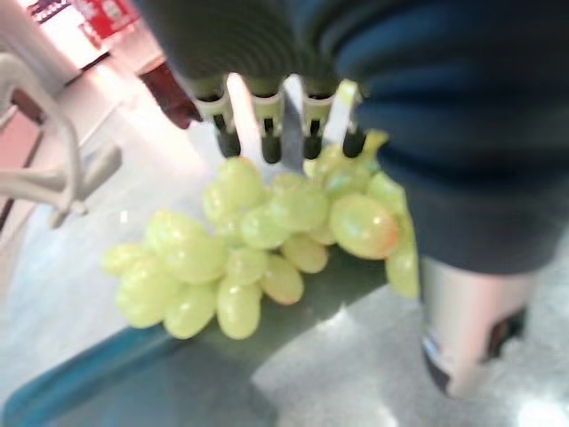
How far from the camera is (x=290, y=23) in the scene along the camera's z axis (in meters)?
0.061

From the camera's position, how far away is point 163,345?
191 millimetres

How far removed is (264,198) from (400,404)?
0.115 metres

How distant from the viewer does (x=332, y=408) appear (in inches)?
5.14

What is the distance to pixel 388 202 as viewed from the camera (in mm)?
119

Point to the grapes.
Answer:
(257, 240)

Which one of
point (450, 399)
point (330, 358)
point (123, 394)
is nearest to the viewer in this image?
point (450, 399)

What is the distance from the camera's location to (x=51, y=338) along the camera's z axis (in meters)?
0.249

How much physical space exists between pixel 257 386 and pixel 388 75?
0.505ft

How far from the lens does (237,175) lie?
0.146 metres

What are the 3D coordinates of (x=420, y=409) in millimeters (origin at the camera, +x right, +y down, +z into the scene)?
(55, 75, 116)

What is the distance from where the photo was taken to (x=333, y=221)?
0.418ft

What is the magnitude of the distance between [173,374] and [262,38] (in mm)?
186

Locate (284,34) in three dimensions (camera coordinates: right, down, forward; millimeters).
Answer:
(-1, -47, 67)

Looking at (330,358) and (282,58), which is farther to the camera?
(330,358)

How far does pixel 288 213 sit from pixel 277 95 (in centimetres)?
5.1

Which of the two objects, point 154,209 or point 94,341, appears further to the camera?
point 154,209

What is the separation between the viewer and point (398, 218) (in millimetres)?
114
